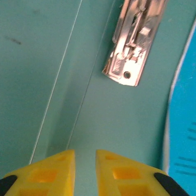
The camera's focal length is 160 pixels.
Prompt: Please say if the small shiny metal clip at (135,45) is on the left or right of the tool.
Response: Right.

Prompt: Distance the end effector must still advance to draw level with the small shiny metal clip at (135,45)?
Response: Approximately 1.5 inches.

